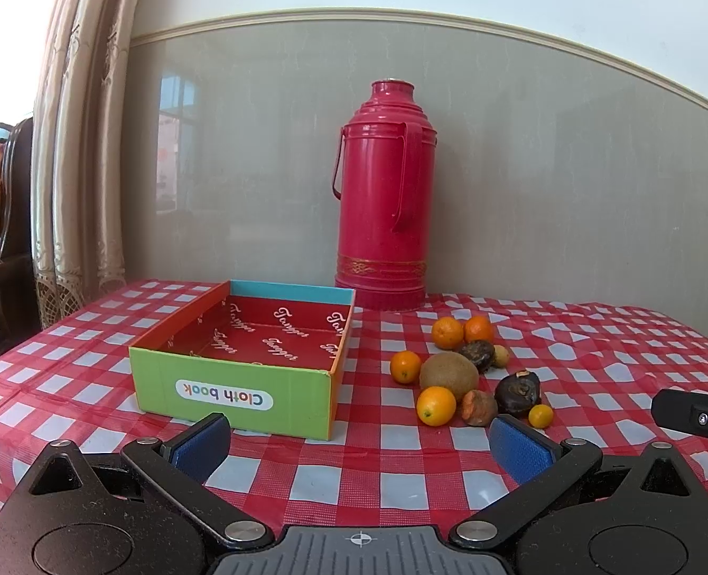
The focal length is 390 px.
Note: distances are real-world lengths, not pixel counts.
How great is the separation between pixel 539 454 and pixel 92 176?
77.7 cm

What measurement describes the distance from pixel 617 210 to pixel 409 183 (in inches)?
18.03

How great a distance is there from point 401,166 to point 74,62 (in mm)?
610

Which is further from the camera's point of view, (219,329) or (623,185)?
(623,185)

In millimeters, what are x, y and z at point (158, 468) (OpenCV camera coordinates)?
(-45, 40, 76)

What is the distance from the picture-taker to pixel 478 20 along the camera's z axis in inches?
22.40

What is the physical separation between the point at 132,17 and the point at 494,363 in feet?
2.775

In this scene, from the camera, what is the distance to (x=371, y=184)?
51.6 centimetres

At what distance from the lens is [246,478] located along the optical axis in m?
0.209

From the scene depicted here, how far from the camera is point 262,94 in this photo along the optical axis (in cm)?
62.5

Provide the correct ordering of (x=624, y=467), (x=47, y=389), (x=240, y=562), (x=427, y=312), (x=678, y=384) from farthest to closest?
1. (x=427, y=312)
2. (x=678, y=384)
3. (x=47, y=389)
4. (x=624, y=467)
5. (x=240, y=562)

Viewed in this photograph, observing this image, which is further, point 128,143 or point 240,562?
point 128,143

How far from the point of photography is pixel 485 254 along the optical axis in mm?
664

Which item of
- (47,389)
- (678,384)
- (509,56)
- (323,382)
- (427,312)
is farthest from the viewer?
(509,56)

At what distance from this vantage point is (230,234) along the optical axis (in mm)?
681

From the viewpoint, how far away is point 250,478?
0.211m

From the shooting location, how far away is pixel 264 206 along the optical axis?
2.191 ft

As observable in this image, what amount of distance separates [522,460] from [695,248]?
885 mm

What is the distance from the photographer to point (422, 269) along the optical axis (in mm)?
563

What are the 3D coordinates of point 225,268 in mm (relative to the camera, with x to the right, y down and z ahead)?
(-233, -37, 695)

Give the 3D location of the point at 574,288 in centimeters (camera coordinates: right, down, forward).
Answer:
(41.4, -0.5, 66.5)

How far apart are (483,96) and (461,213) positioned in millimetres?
216

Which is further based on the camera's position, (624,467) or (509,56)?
(509,56)
